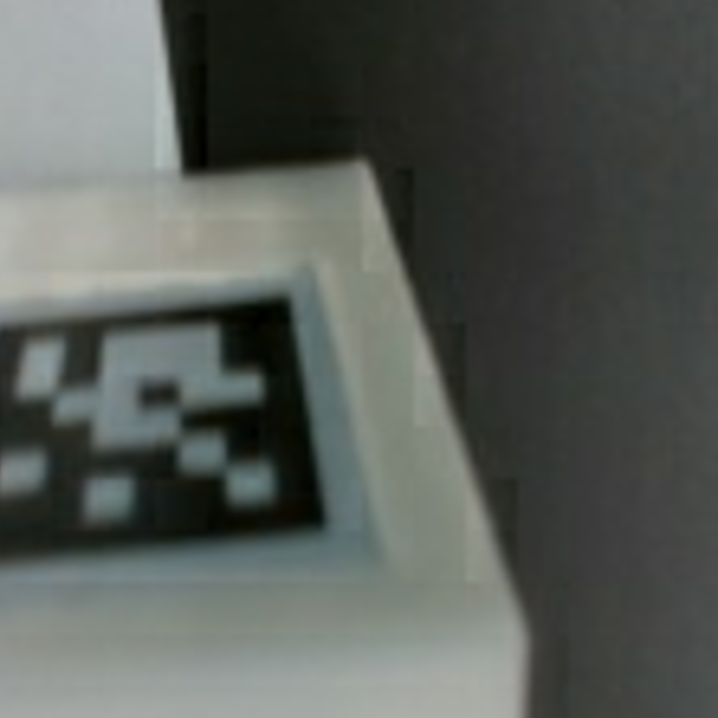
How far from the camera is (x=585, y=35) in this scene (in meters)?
0.091

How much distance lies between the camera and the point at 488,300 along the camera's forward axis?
0.096 m

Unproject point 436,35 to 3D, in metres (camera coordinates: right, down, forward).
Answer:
(0.007, -0.016, 0.090)

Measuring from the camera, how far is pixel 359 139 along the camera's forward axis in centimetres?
9.1

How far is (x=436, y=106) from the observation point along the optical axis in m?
0.091

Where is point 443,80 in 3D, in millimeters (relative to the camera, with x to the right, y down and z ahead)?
(7, -14, 91)

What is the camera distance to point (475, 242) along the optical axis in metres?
0.094

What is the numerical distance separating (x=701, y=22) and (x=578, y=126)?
0.011 metres

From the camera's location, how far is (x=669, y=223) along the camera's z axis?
3.78 inches

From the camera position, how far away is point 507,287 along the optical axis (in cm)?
9.6

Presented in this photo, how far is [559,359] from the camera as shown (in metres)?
0.098

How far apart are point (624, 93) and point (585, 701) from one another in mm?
35

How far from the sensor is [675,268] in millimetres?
97

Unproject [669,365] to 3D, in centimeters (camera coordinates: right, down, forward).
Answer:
(2.9, 0.0, 9.9)
